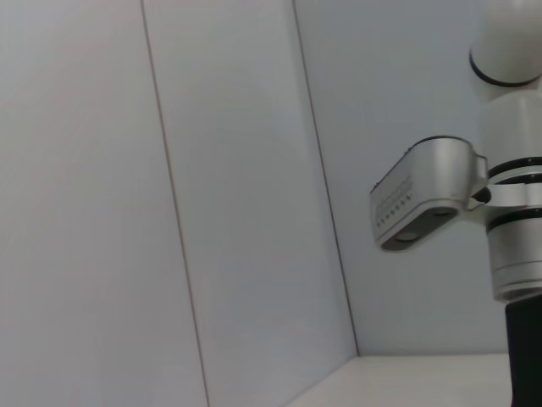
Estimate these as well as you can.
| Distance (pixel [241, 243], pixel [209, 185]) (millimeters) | 89 |
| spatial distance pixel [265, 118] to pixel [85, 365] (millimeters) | 444 |
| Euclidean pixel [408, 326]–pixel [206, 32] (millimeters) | 540 |
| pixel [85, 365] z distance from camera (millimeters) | 466 |
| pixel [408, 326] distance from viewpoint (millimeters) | 824 |
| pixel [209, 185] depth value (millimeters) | 645 |
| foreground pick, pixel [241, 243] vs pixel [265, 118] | pixel [241, 243] |
